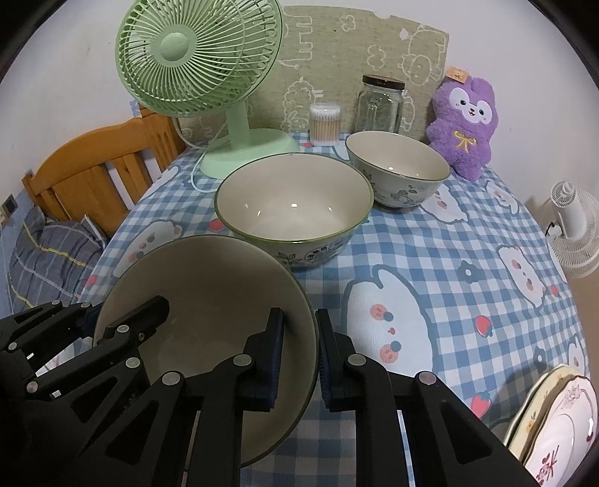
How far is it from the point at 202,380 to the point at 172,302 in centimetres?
8.6

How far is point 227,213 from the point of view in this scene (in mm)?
171

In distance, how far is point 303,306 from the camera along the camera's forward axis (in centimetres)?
10.6

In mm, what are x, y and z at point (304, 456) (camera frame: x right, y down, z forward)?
(4, 131, 111)

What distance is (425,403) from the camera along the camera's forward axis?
0.05 metres

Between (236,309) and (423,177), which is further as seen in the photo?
(423,177)

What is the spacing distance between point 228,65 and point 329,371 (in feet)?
0.88

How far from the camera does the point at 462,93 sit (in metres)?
0.25

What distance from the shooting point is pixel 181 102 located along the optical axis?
203 millimetres

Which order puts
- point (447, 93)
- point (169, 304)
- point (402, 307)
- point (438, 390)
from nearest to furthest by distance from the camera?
point (438, 390) → point (169, 304) → point (402, 307) → point (447, 93)

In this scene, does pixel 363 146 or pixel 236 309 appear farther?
pixel 363 146

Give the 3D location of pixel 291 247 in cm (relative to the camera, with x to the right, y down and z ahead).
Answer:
(-0.4, -0.6, 14.4)

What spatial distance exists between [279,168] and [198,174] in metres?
0.19

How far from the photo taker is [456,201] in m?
0.28

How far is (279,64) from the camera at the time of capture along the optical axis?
0.32 m

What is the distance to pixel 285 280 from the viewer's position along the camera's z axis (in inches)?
4.60

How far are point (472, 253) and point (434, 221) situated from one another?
6.4 cm

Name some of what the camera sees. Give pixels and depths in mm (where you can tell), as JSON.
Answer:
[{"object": "purple plush", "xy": [464, 124], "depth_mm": 269}, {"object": "green desk fan", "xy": [198, 60]}, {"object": "smaller flowered bowl", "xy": [397, 169]}, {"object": "glass jar", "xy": [380, 105]}, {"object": "cotton swab tub", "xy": [324, 124], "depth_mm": 342}]
